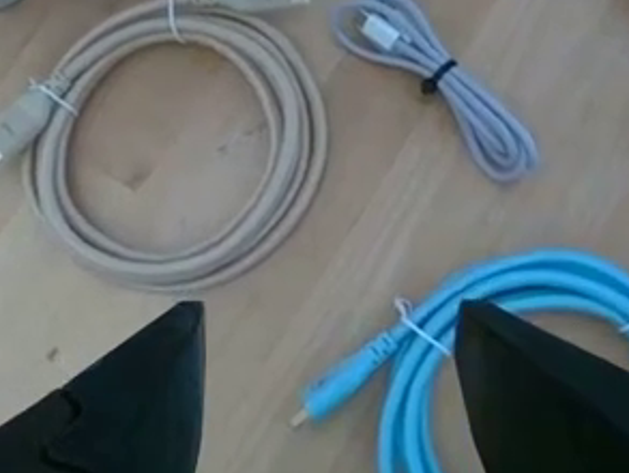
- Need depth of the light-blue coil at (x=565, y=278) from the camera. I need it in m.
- 0.292 m
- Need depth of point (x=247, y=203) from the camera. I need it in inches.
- 12.4 in
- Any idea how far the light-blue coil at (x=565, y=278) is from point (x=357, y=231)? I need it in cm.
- 8.9 cm
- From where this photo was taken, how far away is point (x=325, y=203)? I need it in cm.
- 31.9 cm
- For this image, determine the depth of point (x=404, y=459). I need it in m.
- 0.289 m
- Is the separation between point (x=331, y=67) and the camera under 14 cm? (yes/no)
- No
